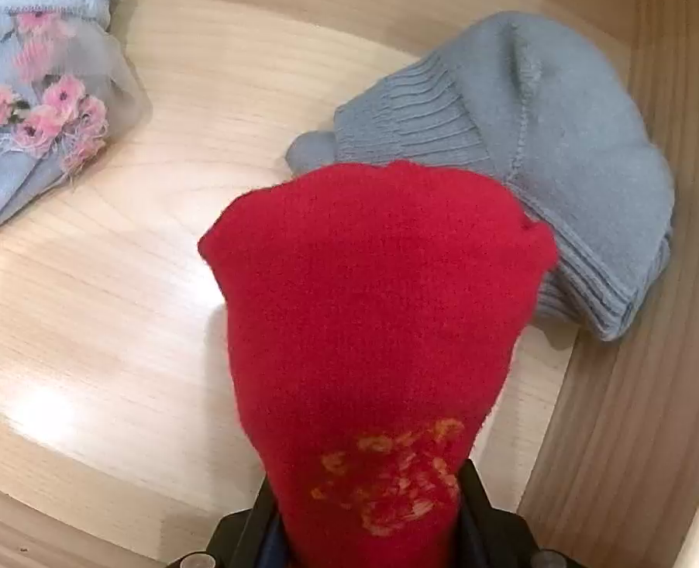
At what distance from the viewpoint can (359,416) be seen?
82 mm

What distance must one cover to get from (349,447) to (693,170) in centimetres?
12.4

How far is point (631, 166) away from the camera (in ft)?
0.341

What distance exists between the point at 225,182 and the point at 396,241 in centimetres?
7.1

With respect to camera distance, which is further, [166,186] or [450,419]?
[166,186]

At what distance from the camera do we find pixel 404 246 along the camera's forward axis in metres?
0.083

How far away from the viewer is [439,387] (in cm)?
8.3

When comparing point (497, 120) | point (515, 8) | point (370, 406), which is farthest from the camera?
point (515, 8)

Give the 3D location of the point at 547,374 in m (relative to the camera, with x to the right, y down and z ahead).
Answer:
(0.064, 0.028, 0.143)

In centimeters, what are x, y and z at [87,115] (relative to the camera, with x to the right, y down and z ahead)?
(-7.5, -5.1, 11.7)

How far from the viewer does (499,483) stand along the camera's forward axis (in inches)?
5.47

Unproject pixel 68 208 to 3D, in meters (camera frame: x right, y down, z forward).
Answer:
(-0.086, -0.026, 0.127)

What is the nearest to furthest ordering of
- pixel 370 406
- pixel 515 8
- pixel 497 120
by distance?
pixel 370 406 < pixel 497 120 < pixel 515 8

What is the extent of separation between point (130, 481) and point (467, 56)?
0.152 meters

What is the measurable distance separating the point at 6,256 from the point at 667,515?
0.196 m

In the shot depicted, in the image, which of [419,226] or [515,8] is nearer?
[419,226]

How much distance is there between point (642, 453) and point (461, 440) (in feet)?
0.174

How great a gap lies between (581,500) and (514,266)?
7.5 centimetres

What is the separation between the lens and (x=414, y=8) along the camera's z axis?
0.148 metres

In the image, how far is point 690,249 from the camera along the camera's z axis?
0.342 ft

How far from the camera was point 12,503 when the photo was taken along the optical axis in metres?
0.113

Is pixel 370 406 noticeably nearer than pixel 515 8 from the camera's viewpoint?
Yes

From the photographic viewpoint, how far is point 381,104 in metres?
0.123
